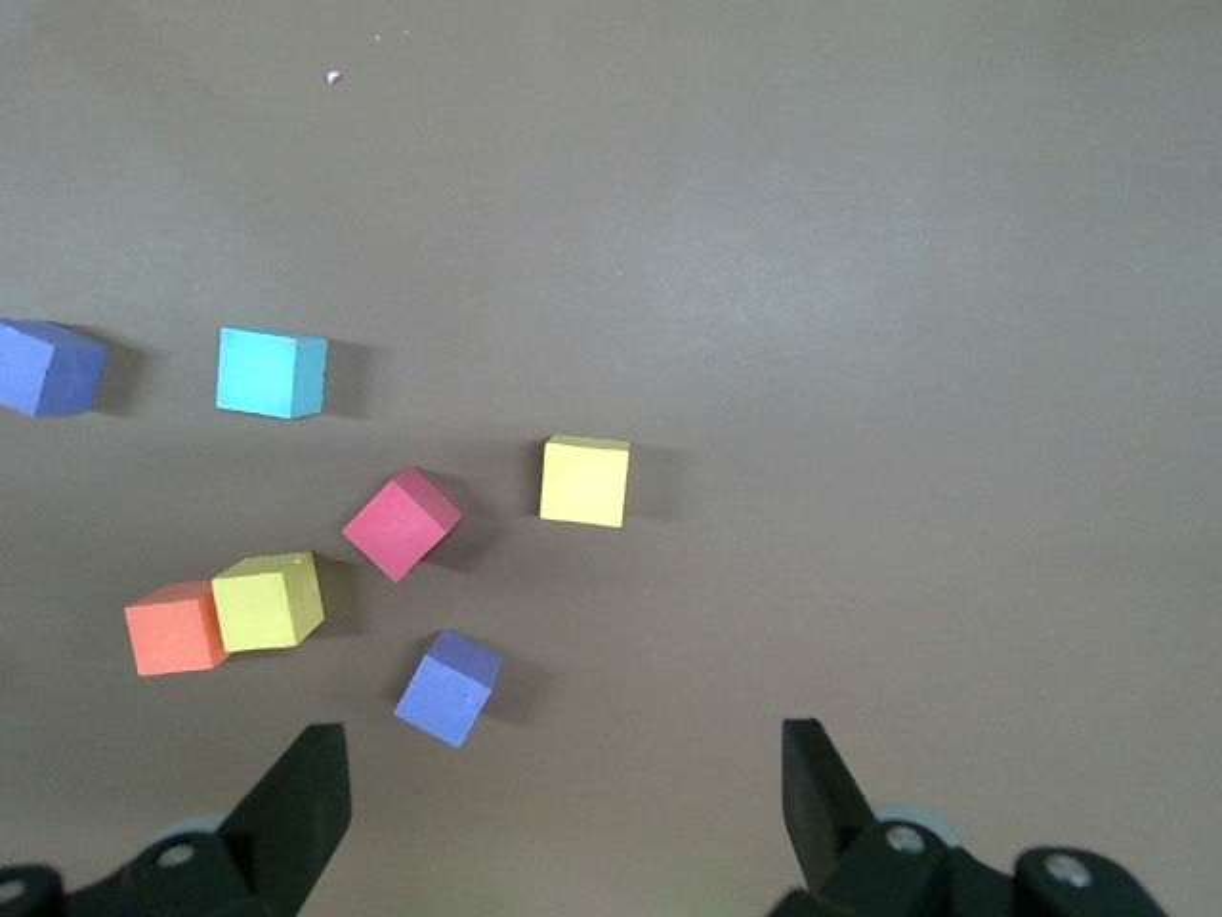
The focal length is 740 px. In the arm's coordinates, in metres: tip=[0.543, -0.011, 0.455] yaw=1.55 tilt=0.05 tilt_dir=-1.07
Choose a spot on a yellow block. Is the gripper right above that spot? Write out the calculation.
Yellow block: at (583, 469)
Spot straight below the gripper: (619, 465)
Error right in the picture ≈ -0.028 m
Error up in the picture ≈ -0.003 m
Picture right, in the arm's axes = (cos(yaw), sin(yaw)) = (cos(1.55), sin(1.55)) = (0.021, 1.000)
Picture up, in the arm's axes = (-sin(yaw), cos(yaw)) = (-1.000, 0.021)
Move = error right · picture right + error up · picture up = -0.028 · (0.021, 1.000) + (-0.003) · (-1.000, 0.021) = (0.002, -0.028) m
Goal = tip + move = (0.543, -0.011) + (0.002, -0.028) = (0.545, -0.039) m
Distance to move = √(0.002² + (-0.028)²) = 0.028 m
Lined up (within 0.02 m)? 0.028 ≥ 0.02, so no
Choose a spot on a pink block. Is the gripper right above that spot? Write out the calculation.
Pink block: at (409, 516)
Spot straight below the gripper: (619, 465)
Error right in the picture ≈ -0.162 m
Error up in the picture ≈ -0.038 m
Picture right, in the arm's axes = (cos(yaw), sin(yaw)) = (cos(1.55), sin(1.55)) = (0.021, 1.000)
Picture up, in the arm's axes = (-sin(yaw), cos(yaw)) = (-1.000, 0.021)
Move = error right · picture right + error up · picture up = -0.162 · (0.021, 1.000) + (-0.038) · (-1.000, 0.021) = (0.035, -0.163) m
Goal = tip + move = (0.543, -0.011) + (0.035, -0.163) = (0.578, -0.174) m
Distance to move = √(0.035² + (-0.163)²) = 0.167 m
Lined up (within 0.02 m)? 0.167 ≥ 0.02, so no
